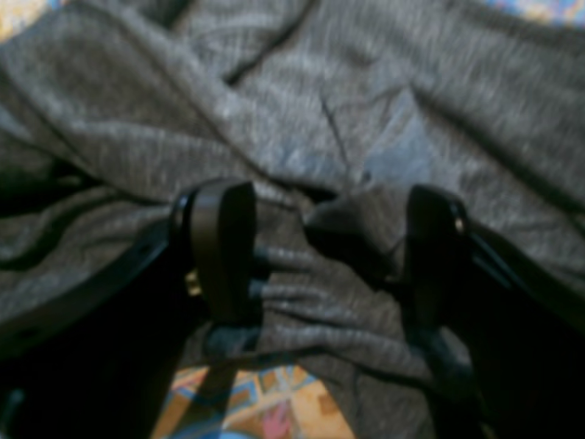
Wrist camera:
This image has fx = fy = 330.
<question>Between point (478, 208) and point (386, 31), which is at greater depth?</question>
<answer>Point (386, 31)</answer>
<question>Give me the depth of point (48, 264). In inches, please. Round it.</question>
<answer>6 inches</answer>
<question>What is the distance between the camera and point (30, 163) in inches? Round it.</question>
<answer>6 inches</answer>
